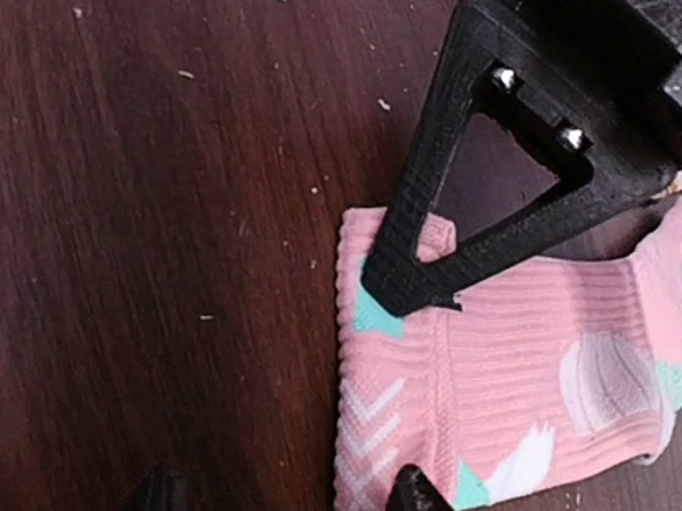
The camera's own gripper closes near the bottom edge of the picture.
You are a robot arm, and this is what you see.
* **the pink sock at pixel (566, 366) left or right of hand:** Right
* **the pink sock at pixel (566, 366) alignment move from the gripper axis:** Right 0.102m and down 0.039m
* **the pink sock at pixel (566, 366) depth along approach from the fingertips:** 0.073m
